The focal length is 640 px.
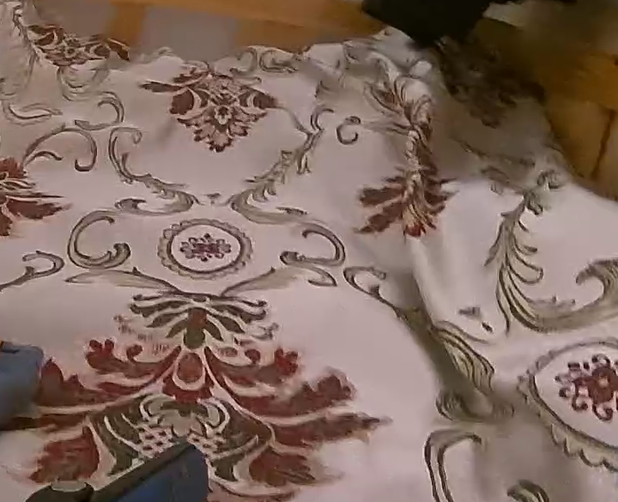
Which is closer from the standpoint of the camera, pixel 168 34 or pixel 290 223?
pixel 290 223

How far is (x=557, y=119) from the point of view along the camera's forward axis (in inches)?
27.19

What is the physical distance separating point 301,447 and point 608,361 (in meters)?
0.13

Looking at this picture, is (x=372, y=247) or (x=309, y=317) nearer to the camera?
(x=309, y=317)

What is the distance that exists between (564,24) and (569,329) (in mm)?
551

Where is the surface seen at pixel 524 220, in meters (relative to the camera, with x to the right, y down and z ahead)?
(0.126, -0.019, 0.366)

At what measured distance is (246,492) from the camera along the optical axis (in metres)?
0.22

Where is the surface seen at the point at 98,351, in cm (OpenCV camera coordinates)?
(-10.1, 4.6, 29.3)

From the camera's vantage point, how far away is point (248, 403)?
28.0 centimetres

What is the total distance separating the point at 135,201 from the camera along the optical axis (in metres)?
0.49

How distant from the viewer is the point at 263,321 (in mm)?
321

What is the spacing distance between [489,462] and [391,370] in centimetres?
8.2

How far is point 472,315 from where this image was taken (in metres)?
0.33

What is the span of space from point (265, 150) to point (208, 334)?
0.30 m

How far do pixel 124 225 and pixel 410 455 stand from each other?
11.06 inches

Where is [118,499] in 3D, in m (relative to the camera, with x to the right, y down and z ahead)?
(-0.031, 0.039, 0.094)

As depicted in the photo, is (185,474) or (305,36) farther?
(305,36)

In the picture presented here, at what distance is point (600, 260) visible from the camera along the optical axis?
1.029ft

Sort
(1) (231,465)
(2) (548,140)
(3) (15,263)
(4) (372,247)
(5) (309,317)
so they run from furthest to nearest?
(2) (548,140) > (4) (372,247) > (3) (15,263) > (5) (309,317) > (1) (231,465)

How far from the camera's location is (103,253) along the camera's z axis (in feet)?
1.34

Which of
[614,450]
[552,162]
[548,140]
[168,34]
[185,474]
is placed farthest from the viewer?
[168,34]

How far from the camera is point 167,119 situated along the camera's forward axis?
597 millimetres

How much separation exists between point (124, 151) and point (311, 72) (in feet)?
0.80
